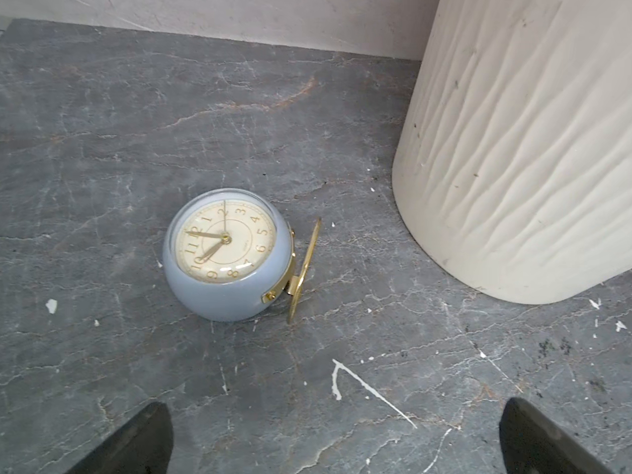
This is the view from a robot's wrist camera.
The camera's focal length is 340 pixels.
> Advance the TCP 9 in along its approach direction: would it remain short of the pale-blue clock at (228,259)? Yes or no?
no
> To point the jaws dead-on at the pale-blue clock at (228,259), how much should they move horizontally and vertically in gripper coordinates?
left 0.070 m, then down 0.027 m
